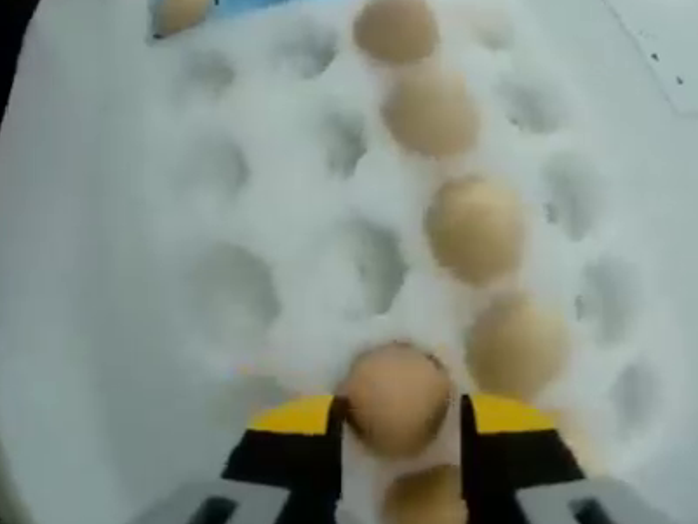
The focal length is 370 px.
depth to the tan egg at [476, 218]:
13cm.
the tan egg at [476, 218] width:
4cm.
